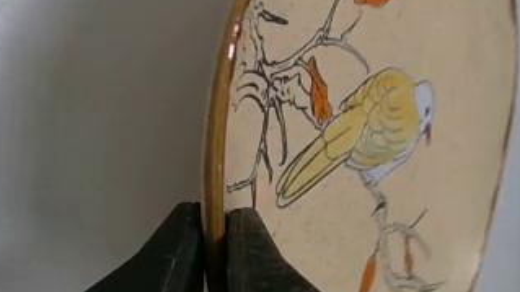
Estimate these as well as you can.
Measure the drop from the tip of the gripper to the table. about 1.3 inches
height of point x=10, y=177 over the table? about 0.0 inches
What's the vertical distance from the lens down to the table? about 5.8 inches
